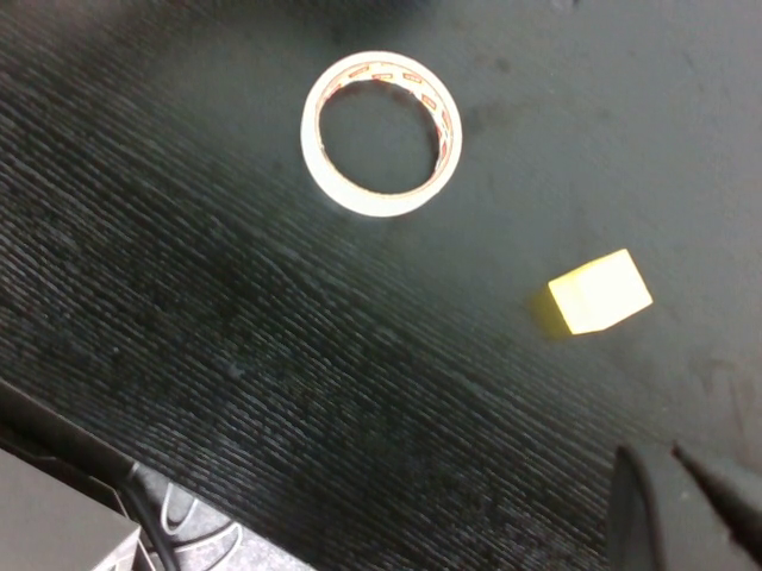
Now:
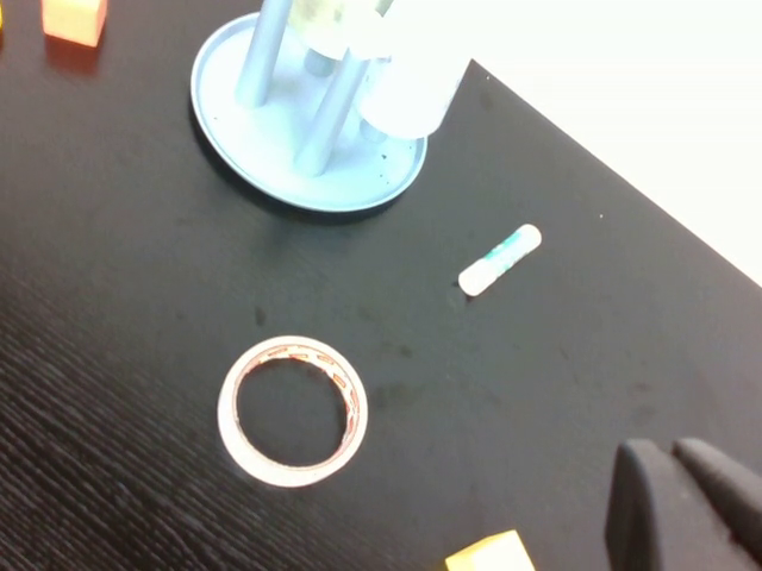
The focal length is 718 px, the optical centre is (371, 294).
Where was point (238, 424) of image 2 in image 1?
[324, 151]
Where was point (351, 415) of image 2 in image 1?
[444, 140]
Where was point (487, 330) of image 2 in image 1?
[598, 34]
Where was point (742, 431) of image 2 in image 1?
out of view
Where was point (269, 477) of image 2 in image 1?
[361, 207]
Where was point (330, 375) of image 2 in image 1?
[418, 97]
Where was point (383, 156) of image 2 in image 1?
out of view
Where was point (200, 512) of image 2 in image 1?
[295, 242]
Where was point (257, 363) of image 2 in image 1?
[338, 86]
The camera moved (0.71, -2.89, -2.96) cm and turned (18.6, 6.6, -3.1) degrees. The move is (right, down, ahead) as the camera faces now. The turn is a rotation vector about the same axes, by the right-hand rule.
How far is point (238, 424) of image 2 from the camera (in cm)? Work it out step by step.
In image 1: (324, 151)
Lens distortion: small
With the camera's turn undone = (324, 151) rotated by (-18.6, -6.6, 3.1) degrees = (242, 382)
Disparity in y = 382 - 424 = -42 px
Pixels from centre = 382 - 294 = 88 px
Depth = (focal length · move down - pixels from centre · move ahead) / disparity = (718 · (-2.89) - 88 · (-2.96)) / (-42) = (-2075.02 - (-260.48)) / (-42) = -1814.54 / (-42) = 43.2 cm
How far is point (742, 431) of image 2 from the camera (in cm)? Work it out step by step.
In image 1: out of view, so can't triangulate
Depth ≈ 60.8 cm
